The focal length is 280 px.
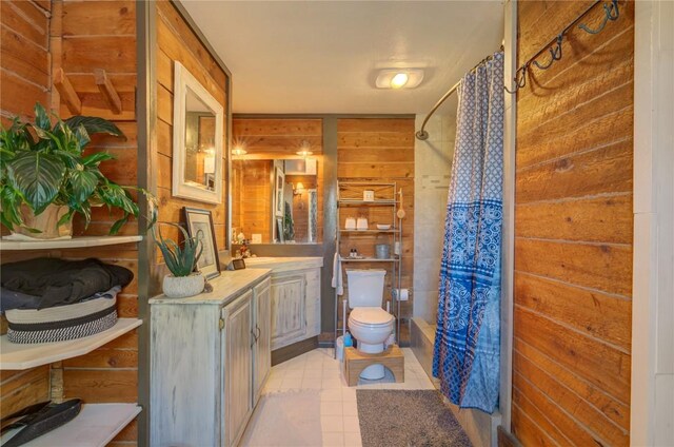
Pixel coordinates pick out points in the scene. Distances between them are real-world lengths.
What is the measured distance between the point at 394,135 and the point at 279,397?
8.67ft

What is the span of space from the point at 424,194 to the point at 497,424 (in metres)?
2.06

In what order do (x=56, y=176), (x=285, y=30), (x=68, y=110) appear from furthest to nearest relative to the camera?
(x=285, y=30)
(x=68, y=110)
(x=56, y=176)

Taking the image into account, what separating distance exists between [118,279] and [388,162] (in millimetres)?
2509

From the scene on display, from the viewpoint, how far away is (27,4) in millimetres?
1161

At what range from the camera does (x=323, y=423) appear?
1.82m

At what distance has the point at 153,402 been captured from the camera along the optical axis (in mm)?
1275

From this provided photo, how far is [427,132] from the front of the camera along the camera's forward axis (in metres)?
2.96

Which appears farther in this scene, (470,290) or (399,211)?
(399,211)

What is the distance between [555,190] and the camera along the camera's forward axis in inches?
43.3

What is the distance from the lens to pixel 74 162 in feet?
3.03

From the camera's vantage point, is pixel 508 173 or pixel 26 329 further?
pixel 508 173

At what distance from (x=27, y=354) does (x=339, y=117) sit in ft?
9.05

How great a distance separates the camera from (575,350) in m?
1.00

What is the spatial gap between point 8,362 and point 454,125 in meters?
3.41

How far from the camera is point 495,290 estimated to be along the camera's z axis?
1.42 metres

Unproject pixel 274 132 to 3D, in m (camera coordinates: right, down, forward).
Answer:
(-0.66, -0.96, 2.95)

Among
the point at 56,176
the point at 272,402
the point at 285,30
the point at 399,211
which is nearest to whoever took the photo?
the point at 56,176

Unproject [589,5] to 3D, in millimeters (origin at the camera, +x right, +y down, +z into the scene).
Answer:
(873, -752, 965)

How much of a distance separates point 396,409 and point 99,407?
171 centimetres

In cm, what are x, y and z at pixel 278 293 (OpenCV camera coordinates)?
(-52, 62, 247)

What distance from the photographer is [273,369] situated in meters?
2.48

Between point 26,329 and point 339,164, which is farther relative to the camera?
point 339,164
